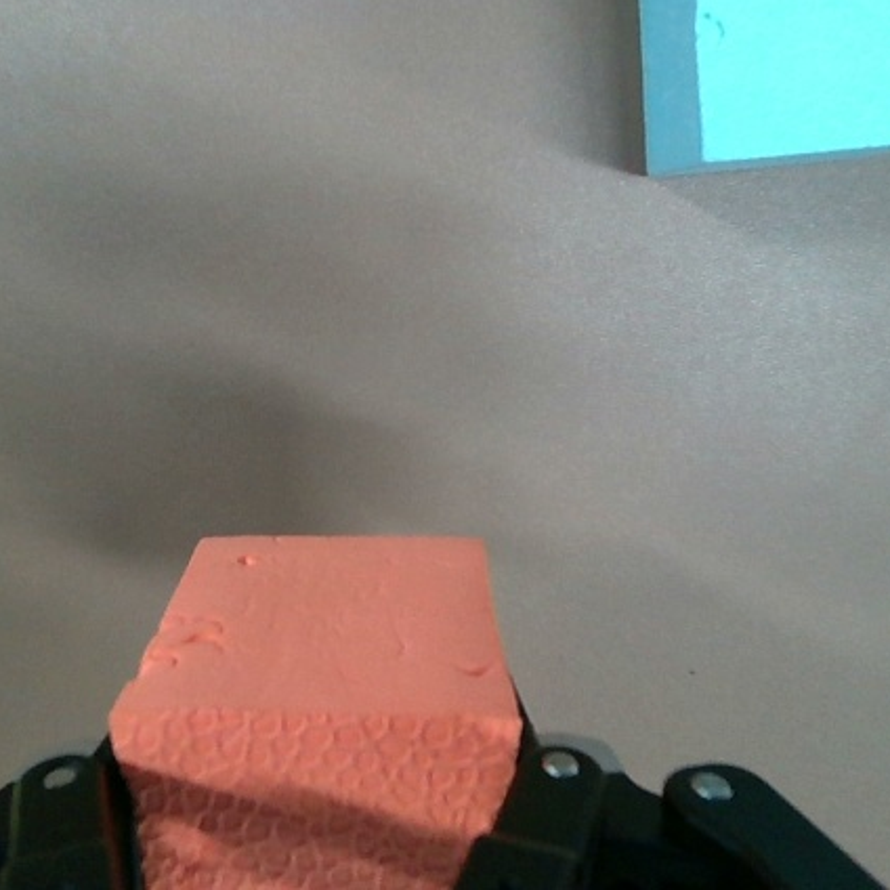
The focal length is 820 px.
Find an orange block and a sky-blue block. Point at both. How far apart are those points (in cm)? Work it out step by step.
Orange block: at (320, 727), depth ≈ 11.5 cm
Sky-blue block: at (809, 9), depth ≈ 17.9 cm
Gap across the image ≈ 16.8 cm
Depth gap = 17.9 - 11.5 = 6.4 cm
Straight-line distance = √(gap across the image² + depth gap²) = √(16.8² + 6.4²) = 18.0 cm
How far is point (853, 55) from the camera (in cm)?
18.0
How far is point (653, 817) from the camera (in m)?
0.109
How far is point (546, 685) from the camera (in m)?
0.280
